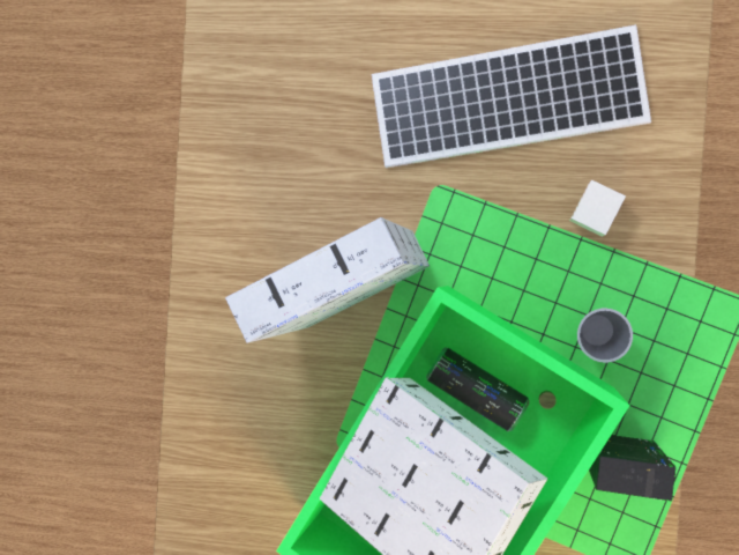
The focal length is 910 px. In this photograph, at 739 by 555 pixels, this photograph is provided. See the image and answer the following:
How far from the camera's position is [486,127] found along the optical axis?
48.10 inches

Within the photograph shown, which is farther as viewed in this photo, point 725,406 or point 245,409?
point 725,406

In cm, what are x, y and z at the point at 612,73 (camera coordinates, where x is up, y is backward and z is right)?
(26.9, -119.5, 32.1)

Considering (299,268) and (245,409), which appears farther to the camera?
(245,409)

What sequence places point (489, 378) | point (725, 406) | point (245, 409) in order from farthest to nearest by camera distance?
point (725, 406) > point (245, 409) > point (489, 378)

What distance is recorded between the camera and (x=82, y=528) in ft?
7.276

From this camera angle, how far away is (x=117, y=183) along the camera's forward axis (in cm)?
220.1

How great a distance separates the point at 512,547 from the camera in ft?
3.767

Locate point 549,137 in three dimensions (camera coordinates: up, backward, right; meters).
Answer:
(0.188, -1.211, 0.240)

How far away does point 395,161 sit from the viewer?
124.5 centimetres

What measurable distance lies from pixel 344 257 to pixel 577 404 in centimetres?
43.9

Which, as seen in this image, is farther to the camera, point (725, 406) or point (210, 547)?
point (725, 406)

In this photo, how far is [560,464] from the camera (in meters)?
1.170

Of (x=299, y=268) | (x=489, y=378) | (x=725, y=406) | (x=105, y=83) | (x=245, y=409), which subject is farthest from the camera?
(x=105, y=83)

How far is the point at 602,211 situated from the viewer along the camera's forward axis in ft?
3.814

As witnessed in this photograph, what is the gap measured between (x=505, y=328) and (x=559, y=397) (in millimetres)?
208

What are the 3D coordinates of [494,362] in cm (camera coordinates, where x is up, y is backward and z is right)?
(-11.6, -123.4, 17.1)

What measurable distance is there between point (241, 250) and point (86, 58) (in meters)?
1.162

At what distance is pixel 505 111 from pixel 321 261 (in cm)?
40.0

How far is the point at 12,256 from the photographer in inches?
88.41

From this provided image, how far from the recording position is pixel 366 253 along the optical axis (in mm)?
963

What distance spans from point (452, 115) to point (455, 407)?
1.310ft

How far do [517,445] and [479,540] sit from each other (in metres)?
0.260
